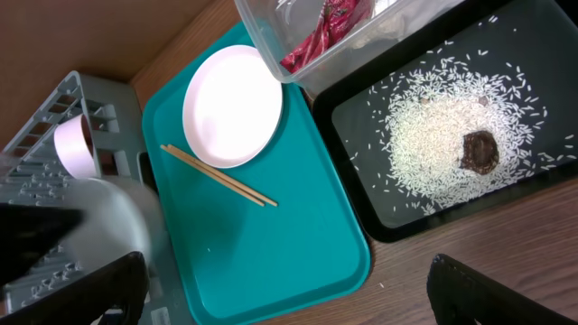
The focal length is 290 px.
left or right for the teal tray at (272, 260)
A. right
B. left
B

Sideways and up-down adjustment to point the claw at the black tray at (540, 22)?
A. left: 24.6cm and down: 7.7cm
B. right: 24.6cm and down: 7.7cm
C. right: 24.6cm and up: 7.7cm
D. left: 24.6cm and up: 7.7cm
C

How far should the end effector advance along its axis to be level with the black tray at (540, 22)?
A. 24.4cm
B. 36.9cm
A

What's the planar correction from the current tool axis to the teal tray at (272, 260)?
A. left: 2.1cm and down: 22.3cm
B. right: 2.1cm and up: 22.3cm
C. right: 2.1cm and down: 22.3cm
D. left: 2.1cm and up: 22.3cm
A

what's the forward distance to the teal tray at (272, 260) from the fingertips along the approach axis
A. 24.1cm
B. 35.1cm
A

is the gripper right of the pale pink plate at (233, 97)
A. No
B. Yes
B

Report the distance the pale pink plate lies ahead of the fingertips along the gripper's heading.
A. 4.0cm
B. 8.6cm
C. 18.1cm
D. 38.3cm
D

